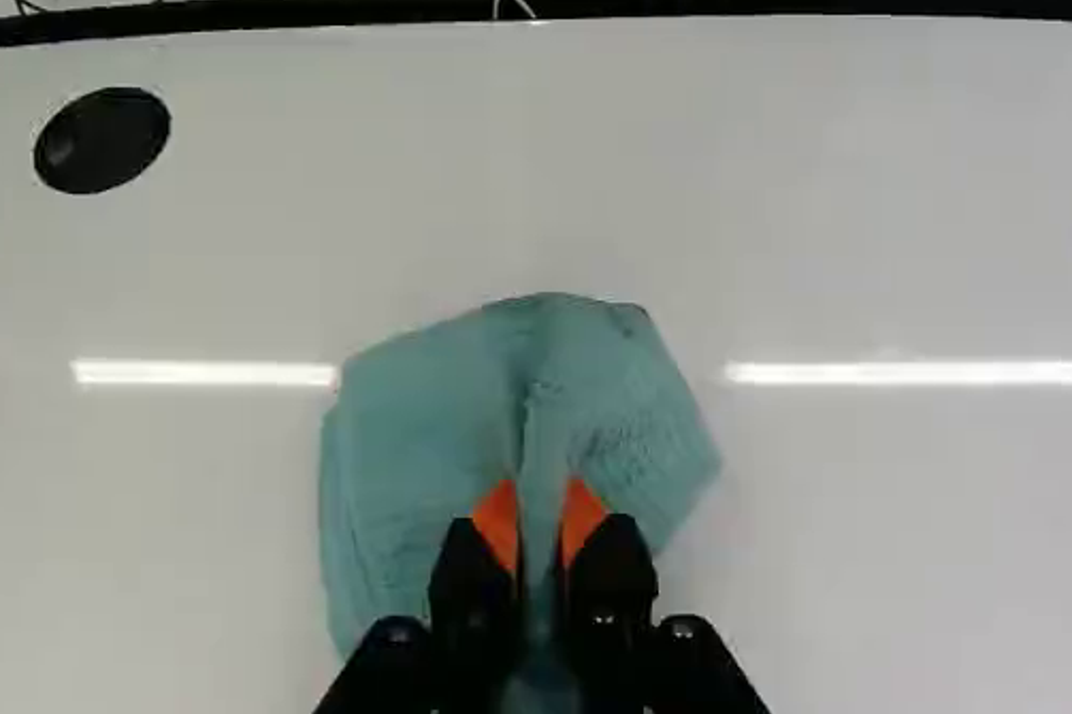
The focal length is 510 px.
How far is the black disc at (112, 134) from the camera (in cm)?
31.5
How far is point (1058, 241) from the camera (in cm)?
29.6
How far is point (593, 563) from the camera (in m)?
0.13
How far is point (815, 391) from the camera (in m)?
0.27
